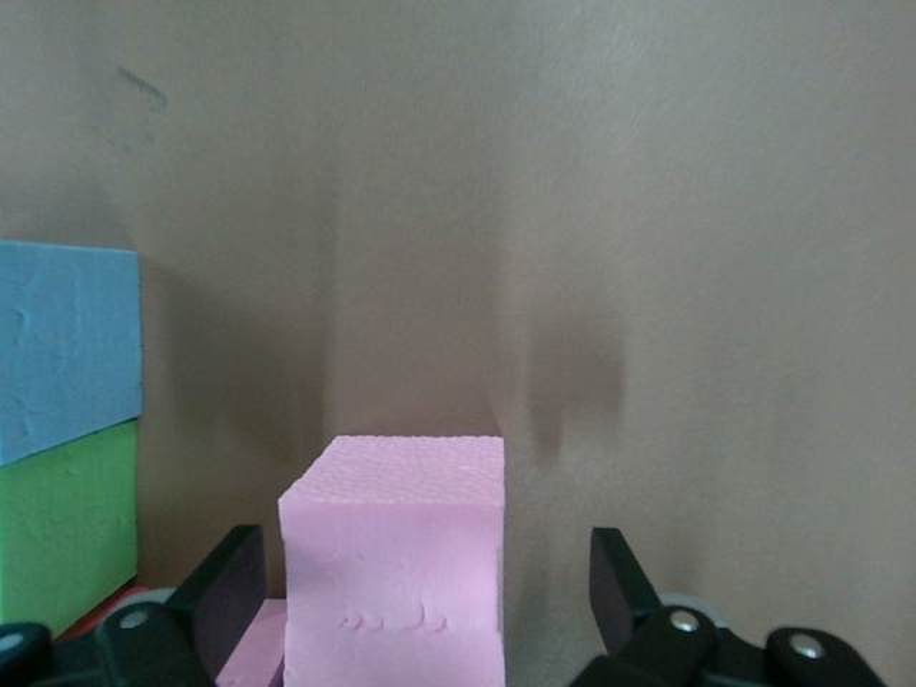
Prompt: If this photo were flipped top-to-bottom, on which side of centre would the blue block seen at (x=67, y=299) be: right or left?
Response: left

Prompt: A sideways reach starts at the green block seen at (x=67, y=497) and ends at the pink block seen at (x=392, y=521). Which image direction is that, right or left?
Response: right

Prompt: Measured horizontally, which is nearer the left border of the photo: the pink block seen at (x=392, y=521) or the blue block seen at (x=67, y=299)?
Response: the blue block

Prompt: Which is nearer to bumping into the top border of the picture: the green block seen at (x=67, y=497) or the blue block seen at (x=67, y=299)?
Response: the blue block

Prompt: Rotating the picture 90 degrees counterclockwise, which would sit farther left, the pink block seen at (x=392, y=521) or the blue block seen at (x=67, y=299)?
Response: the blue block

